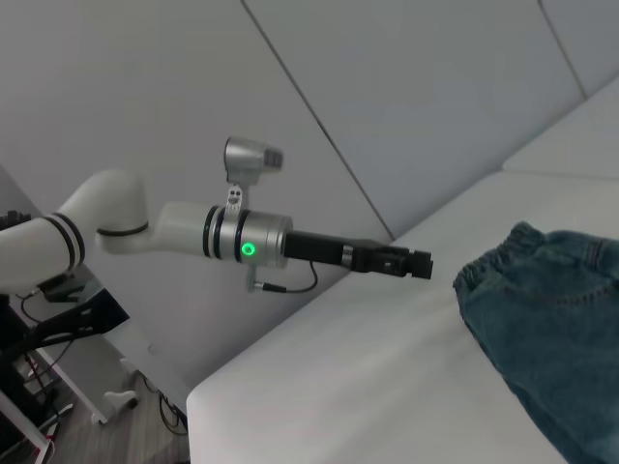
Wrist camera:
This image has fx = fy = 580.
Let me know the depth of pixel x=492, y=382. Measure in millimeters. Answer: 510 millimetres
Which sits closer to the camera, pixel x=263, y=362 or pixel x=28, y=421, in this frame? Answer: pixel x=263, y=362
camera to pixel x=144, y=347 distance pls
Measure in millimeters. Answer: 1644 millimetres
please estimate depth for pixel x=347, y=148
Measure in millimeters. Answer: 880 millimetres
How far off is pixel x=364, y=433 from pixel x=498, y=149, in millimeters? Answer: 565 millimetres
